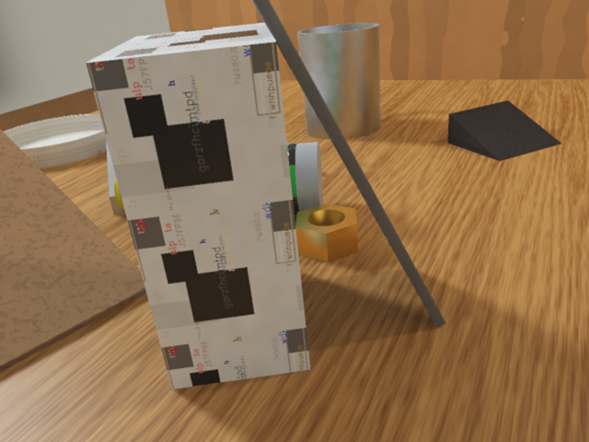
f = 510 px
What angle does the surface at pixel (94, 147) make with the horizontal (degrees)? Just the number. 79
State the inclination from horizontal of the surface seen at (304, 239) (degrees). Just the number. 90
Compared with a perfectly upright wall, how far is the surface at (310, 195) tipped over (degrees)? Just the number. 3
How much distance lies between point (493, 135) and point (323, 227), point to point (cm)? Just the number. 24.2
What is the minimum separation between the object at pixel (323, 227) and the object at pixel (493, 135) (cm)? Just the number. 18.0
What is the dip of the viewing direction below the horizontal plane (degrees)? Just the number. 26
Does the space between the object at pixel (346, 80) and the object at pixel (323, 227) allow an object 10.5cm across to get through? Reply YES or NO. YES
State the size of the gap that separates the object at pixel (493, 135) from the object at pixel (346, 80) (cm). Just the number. 8.6
